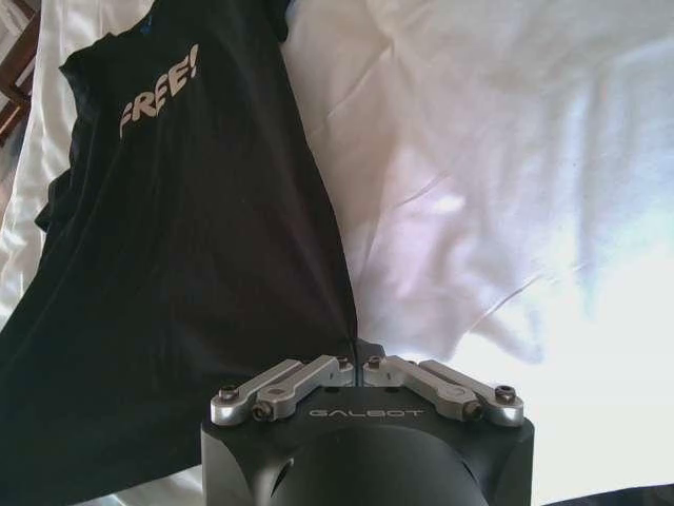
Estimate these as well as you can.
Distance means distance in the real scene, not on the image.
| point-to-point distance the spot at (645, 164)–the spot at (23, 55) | 197.6 centimetres |
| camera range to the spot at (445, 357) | 26.6 centimetres |
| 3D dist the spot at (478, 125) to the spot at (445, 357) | 15.3 centimetres |
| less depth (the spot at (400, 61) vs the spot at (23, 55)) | the spot at (400, 61) |
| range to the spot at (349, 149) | 32.5 centimetres |
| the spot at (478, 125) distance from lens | 27.0 centimetres |
